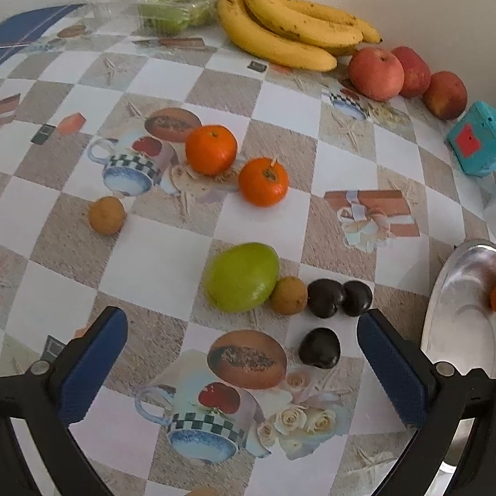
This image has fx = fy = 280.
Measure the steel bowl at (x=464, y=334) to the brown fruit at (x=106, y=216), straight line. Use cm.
33.7 cm.

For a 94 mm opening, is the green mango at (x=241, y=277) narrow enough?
Yes.

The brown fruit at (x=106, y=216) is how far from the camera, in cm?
17.0 cm.

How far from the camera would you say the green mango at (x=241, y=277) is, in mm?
156 mm.

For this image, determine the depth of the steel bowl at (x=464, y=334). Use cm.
19.6 cm.

